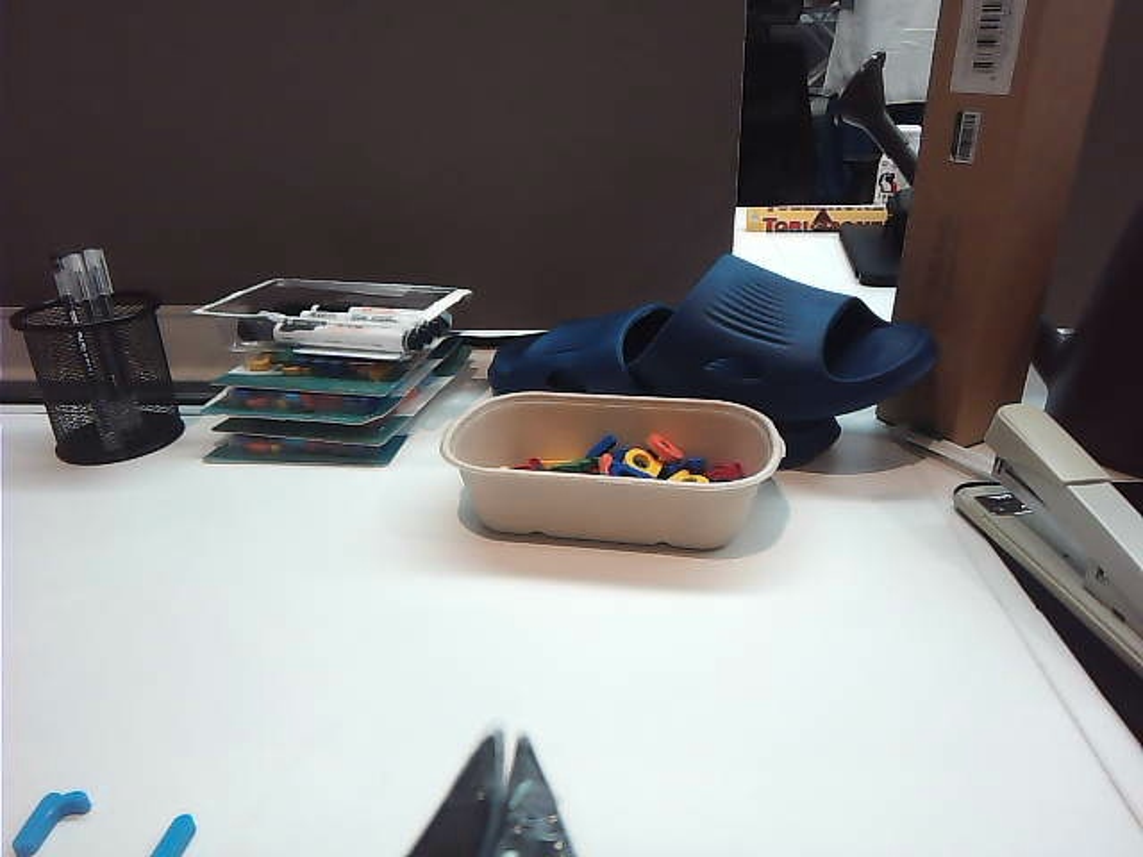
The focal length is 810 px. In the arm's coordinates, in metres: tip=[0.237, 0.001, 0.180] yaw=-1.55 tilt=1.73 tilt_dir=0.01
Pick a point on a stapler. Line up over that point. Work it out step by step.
Stapler: at (1063, 507)
Going straight down, the gripper lands: below the image
Offset right in the image: about 0.233 m
Offset up in the image: about 0.279 m
Image right, in the arm's axes = (cos(yaw), sin(yaw)) = (cos(-1.55), sin(-1.55)) = (0.021, -1.000)
Image up, in the arm's axes = (-sin(yaw), cos(yaw)) = (1.000, 0.021)
Move = offset right * image right + offset up * image up = 0.233 * (0.021, -1.000) + 0.279 * (1.000, 0.021) = (0.284, -0.227) m
Goal = tip + move = (0.237, 0.001) + (0.284, -0.227) = (0.521, -0.226) m
Distance to move = sqrt(0.284^2 + (-0.227)^2) = 0.364 m
Lined up before the move (within 0.02 m)? 0.364 >= 0.02, so no
